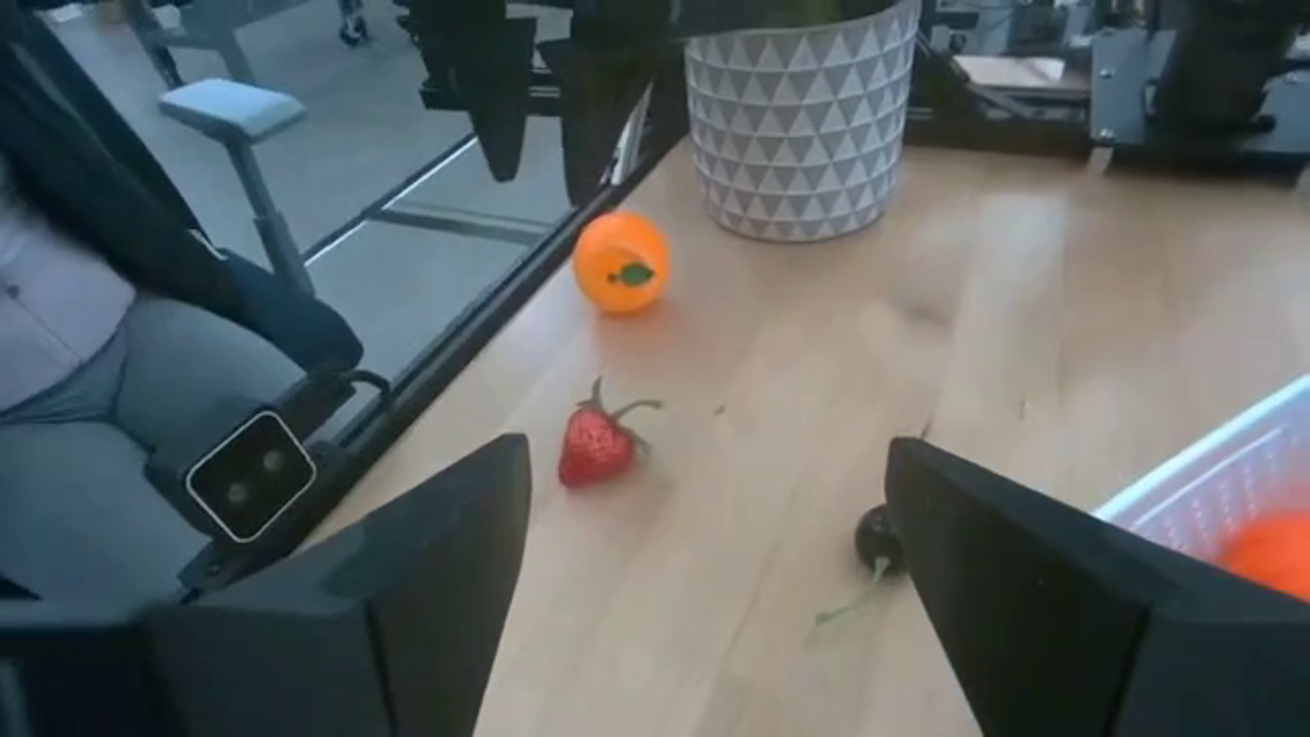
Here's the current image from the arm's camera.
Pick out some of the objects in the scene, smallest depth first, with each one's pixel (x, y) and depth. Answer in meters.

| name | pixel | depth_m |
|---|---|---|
| white plastic basket | [1198, 498] | 0.173 |
| orange fruit | [1270, 551] | 0.196 |
| red strawberry | [596, 447] | 0.276 |
| white patterned pot | [797, 134] | 0.365 |

